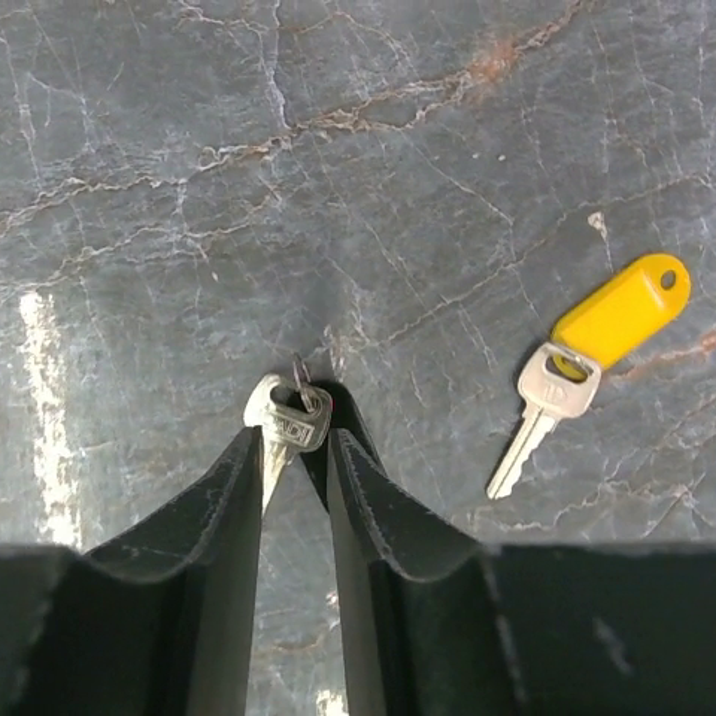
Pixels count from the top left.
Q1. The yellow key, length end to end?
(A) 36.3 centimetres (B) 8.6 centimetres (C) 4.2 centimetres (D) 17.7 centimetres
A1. C

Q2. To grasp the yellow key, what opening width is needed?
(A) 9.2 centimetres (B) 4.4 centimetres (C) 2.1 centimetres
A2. C

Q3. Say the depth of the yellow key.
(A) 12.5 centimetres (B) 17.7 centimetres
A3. B

